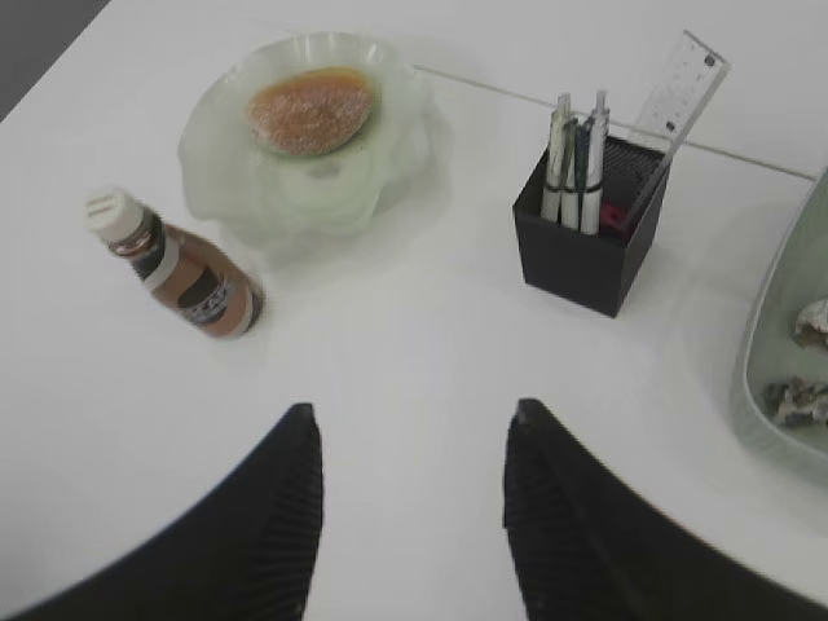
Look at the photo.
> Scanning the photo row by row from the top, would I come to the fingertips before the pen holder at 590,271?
No
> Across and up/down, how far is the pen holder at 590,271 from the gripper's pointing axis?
12.0 cm right and 8.7 cm down
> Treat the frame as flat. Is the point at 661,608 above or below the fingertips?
Below
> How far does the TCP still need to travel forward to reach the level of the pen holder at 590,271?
About 27.2 cm
